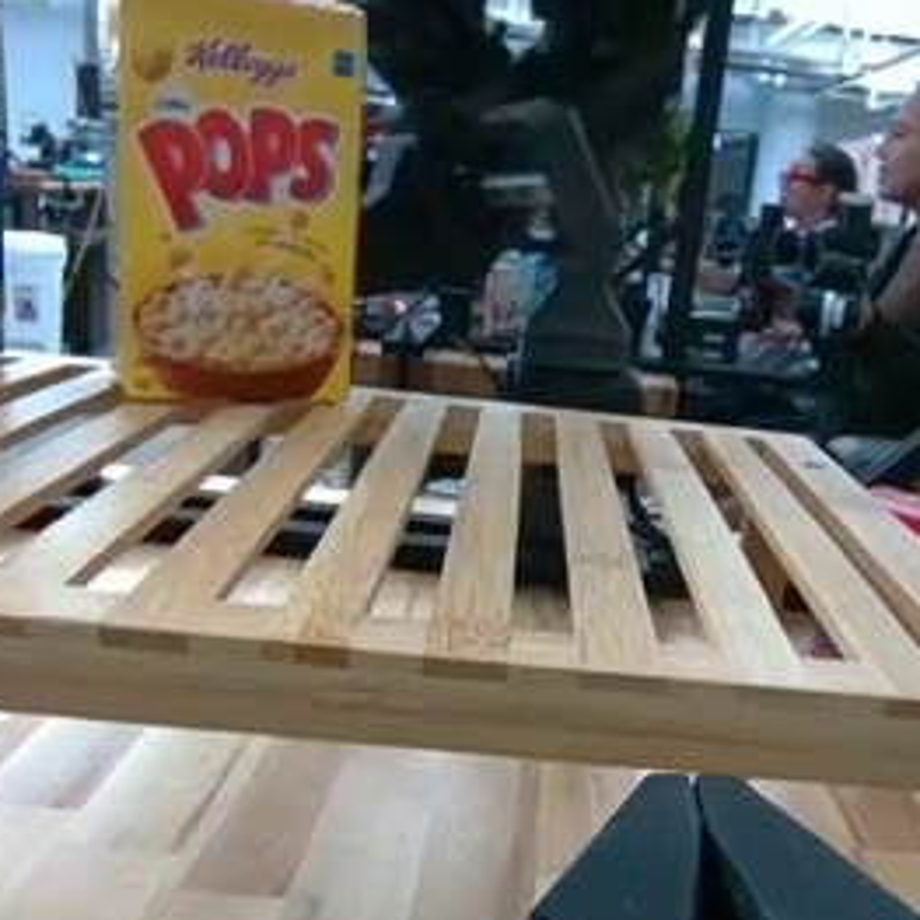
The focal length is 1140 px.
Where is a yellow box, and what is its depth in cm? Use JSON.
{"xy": [246, 64], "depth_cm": 32.7}
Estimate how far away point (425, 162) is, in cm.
43.0
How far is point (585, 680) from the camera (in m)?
0.198
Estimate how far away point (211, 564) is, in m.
0.225
